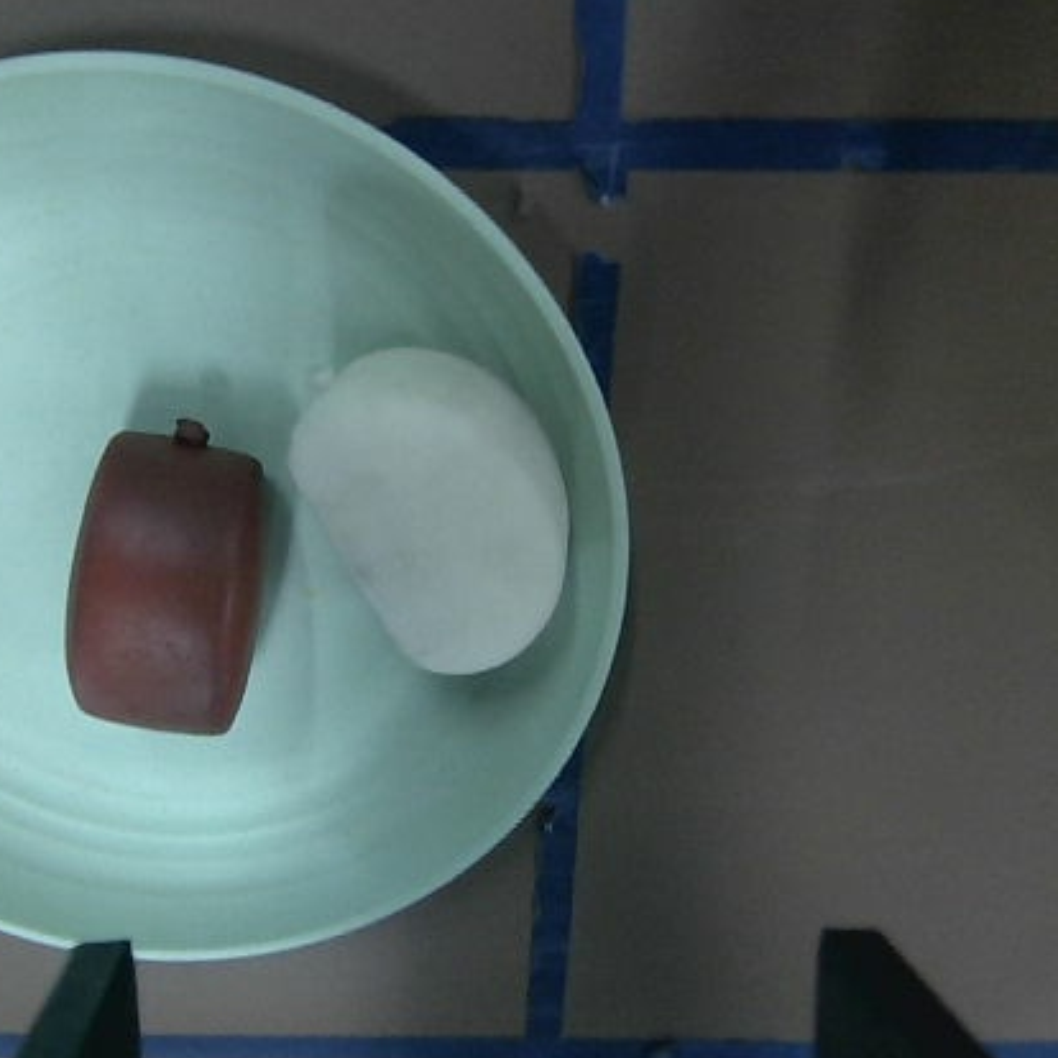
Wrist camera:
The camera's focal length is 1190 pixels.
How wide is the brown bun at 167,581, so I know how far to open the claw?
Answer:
4 centimeters
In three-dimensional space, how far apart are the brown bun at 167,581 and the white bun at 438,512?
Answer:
5 centimeters
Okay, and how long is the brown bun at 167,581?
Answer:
6 centimeters
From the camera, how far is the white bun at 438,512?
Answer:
22 centimeters
